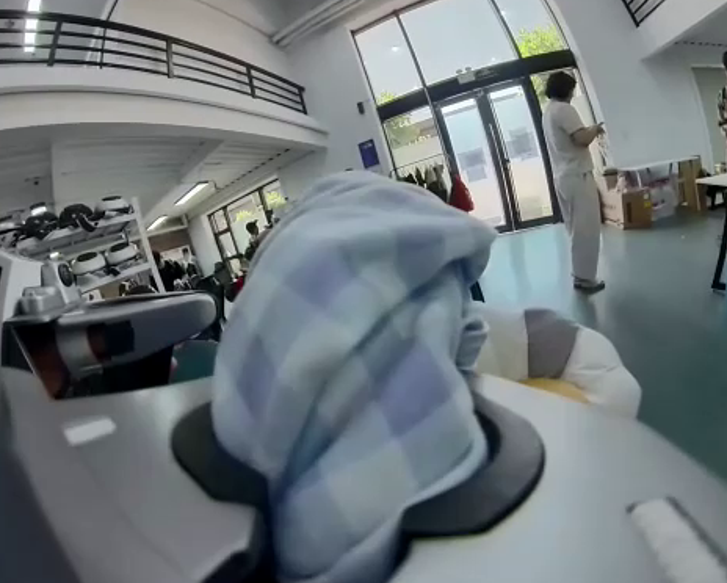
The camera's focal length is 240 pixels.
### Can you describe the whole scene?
A soft blue and white checkered cloth is bunched up in the foreground, over a grey surface with dark parts. Behind it is a bright indoor space with a teal floor, tall glass doors, shelves and an upper level with a railing. A person in light clothing stands near the doors.

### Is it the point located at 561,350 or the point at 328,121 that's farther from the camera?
the point at 328,121

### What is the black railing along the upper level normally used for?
Keeping people from falling.

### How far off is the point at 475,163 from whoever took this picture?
about 3.13 m

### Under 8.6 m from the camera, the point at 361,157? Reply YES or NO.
YES

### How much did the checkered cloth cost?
Can't tell from the photo.

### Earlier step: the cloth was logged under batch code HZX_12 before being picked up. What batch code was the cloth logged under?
The cloth was logged under batch code HZX_12.

